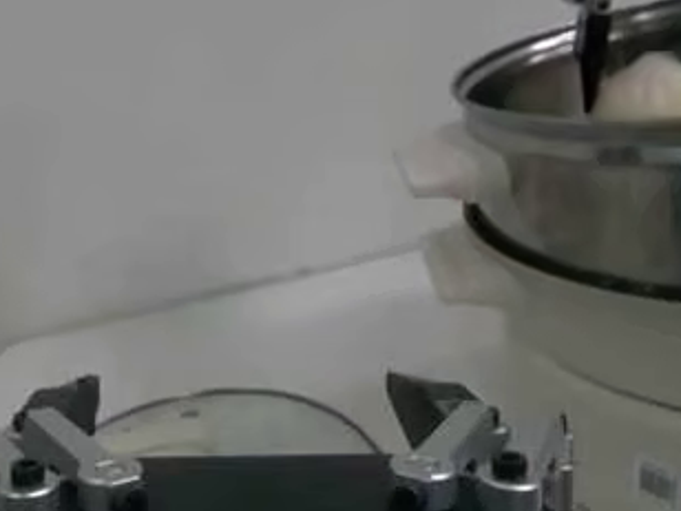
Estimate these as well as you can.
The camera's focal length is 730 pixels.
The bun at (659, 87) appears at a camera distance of forty-five centimetres.
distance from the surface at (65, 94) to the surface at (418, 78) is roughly thirty-four centimetres
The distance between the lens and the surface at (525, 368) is forty-one centimetres.
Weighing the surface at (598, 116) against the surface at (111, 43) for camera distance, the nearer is the surface at (598, 116).
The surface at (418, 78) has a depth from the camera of seventy-one centimetres.
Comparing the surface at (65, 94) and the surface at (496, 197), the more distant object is the surface at (65, 94).
